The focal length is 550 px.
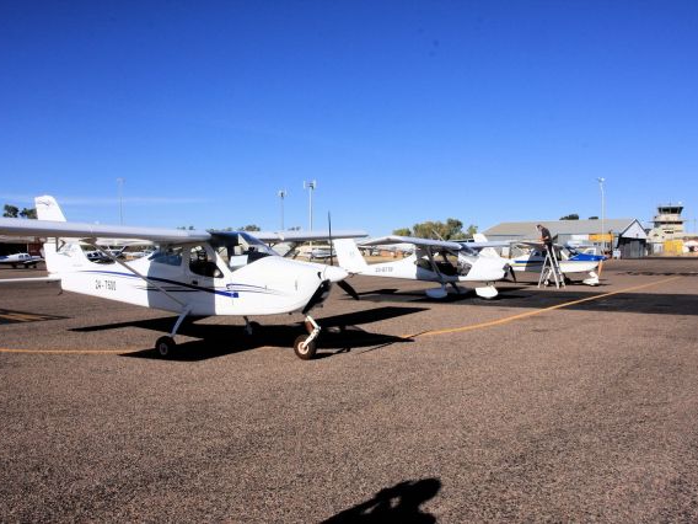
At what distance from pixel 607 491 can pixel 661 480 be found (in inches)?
20.9

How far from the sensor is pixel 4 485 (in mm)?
4134

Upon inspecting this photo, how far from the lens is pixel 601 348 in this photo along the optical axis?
9935 millimetres

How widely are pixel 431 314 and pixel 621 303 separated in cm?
733

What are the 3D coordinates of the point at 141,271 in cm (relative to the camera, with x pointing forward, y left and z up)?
(1084, 413, -19)

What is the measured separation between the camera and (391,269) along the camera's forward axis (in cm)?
2226

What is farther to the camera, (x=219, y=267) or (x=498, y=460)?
(x=219, y=267)

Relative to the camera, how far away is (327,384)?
24.2 ft

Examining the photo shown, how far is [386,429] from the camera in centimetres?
544

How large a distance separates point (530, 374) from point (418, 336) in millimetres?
3892

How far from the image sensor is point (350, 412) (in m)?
6.05

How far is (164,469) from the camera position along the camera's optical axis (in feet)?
14.6

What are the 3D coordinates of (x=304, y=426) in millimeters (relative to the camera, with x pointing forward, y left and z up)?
(5561, 458, -1672)

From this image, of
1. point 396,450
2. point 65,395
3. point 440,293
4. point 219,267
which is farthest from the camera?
point 440,293

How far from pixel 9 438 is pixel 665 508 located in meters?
5.61

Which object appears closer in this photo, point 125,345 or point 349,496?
point 349,496

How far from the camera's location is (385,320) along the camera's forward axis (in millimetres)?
14527

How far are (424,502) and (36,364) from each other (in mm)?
7336

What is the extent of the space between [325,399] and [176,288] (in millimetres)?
4958

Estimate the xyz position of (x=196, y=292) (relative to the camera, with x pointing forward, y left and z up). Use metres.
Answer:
(10.18, 2.86, -0.56)

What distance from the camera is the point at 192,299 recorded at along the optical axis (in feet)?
33.5

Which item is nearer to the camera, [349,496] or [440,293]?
[349,496]

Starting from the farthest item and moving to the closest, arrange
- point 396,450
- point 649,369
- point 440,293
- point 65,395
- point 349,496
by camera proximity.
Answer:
1. point 440,293
2. point 649,369
3. point 65,395
4. point 396,450
5. point 349,496
